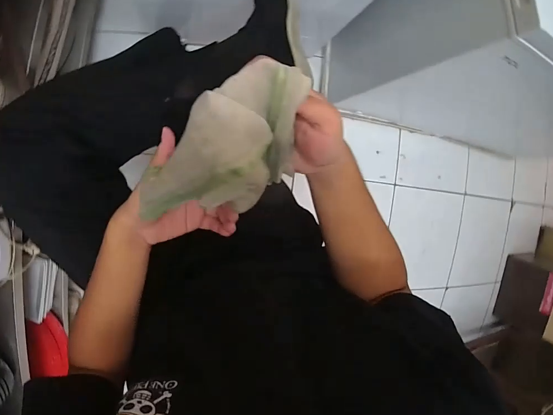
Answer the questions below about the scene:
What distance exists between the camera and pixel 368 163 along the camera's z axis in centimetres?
116.4

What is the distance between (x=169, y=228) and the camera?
1.281 feet

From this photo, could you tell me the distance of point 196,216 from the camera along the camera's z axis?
0.405 m

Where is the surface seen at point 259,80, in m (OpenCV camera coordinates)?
(-0.010, -0.097, 0.251)

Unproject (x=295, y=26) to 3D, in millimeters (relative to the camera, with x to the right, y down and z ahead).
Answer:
(47, -306, 533)

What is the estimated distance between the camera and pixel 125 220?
35.6 cm

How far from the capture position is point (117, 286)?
0.360 m

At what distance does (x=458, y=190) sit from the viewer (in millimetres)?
1269

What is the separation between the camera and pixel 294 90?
0.261m

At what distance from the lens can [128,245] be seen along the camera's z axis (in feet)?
1.183

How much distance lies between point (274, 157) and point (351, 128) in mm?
856

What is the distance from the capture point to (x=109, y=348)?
1.182ft

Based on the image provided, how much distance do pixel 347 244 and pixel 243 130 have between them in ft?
0.633

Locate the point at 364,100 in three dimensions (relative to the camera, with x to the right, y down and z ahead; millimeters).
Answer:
(305, -336, 1070)

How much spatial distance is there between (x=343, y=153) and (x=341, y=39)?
77.9cm
